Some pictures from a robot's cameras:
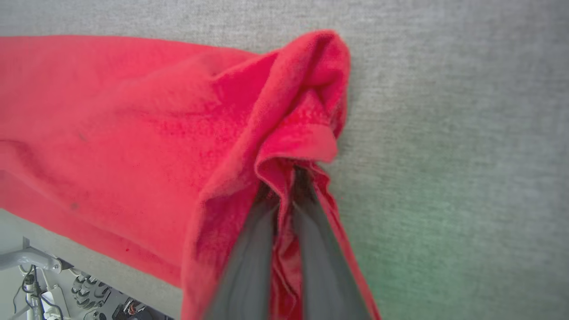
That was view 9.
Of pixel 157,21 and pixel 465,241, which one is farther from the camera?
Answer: Pixel 157,21
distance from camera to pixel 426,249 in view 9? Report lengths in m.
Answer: Approx. 0.085 m
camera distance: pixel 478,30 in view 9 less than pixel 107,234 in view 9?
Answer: Yes
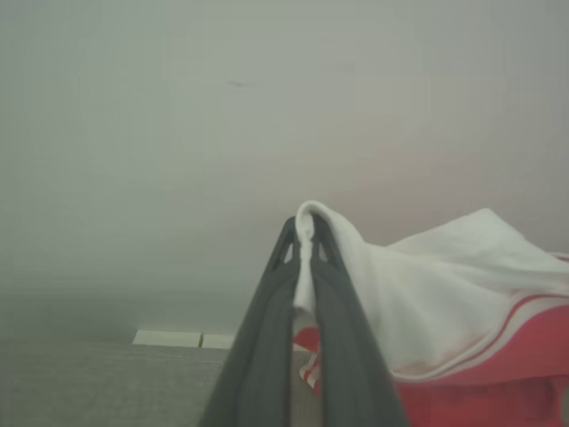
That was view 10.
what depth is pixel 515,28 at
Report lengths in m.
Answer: Approx. 0.206 m
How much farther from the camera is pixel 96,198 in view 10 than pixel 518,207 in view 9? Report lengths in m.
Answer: 0.238 m
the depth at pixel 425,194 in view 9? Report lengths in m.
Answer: Approx. 0.082 m
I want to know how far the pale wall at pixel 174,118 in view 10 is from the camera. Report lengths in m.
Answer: Approx. 0.251 m
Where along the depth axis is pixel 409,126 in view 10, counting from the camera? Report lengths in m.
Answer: Approx. 0.229 m
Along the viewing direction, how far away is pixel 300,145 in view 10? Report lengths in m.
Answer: Approx. 0.247 m
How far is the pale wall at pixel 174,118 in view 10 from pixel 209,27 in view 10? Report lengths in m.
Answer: Approx. 0.078 m
